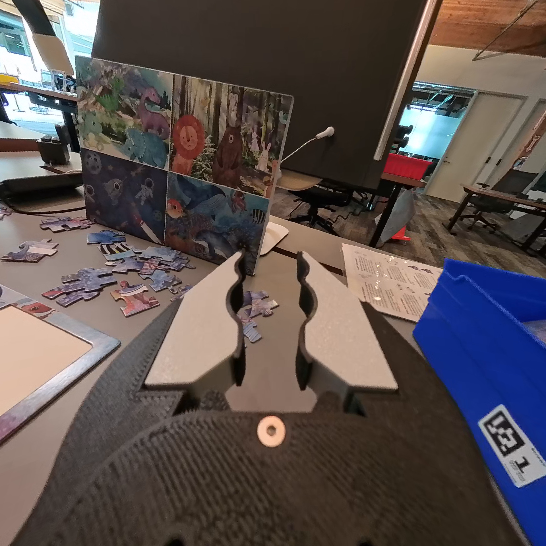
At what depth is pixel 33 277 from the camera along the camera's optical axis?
0.253 metres

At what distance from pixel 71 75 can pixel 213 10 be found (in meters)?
2.914

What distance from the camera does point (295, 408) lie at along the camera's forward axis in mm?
187

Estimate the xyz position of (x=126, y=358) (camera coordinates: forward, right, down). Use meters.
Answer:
(0.070, -0.044, 0.026)

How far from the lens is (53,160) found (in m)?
0.590

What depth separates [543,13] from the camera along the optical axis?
3694 mm

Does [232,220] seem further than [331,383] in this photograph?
Yes

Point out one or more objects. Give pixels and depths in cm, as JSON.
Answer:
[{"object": "blue bin", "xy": [487, 339], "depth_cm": 18.5}, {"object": "paper sheet", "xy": [390, 289], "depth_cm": 37.0}, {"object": "upright picture board", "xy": [183, 159], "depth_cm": 30.6}]

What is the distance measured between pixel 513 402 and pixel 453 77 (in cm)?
732.6

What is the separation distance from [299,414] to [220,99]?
1.074 ft

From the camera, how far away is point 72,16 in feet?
14.887

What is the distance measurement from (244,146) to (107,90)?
0.204 meters

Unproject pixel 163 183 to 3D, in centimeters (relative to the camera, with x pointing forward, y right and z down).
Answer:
(32.4, -15.5, -12.6)

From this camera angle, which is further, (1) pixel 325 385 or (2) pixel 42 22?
(2) pixel 42 22

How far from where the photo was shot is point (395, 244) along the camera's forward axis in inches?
103.68

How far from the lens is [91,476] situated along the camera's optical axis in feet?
0.153

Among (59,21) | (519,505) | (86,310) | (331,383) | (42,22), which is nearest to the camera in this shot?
(331,383)

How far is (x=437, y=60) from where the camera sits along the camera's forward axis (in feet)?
15.912
